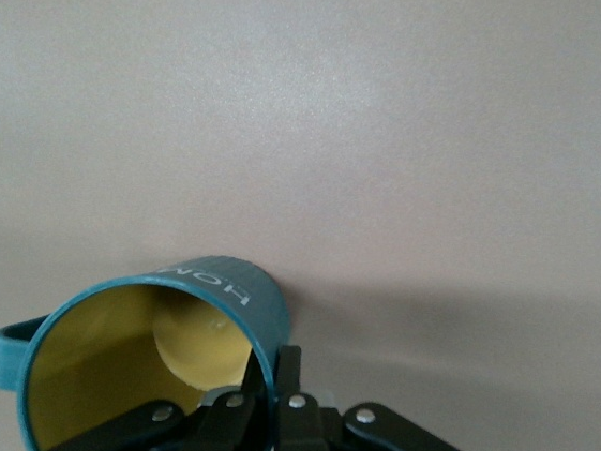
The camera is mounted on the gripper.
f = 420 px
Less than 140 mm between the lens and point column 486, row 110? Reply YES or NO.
NO.
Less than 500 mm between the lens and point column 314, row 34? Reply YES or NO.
YES.
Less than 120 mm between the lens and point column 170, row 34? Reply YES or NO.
NO.
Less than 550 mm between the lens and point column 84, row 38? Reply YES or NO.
YES.
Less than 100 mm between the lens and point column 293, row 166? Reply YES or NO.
NO.
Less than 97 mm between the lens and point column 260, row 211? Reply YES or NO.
NO.
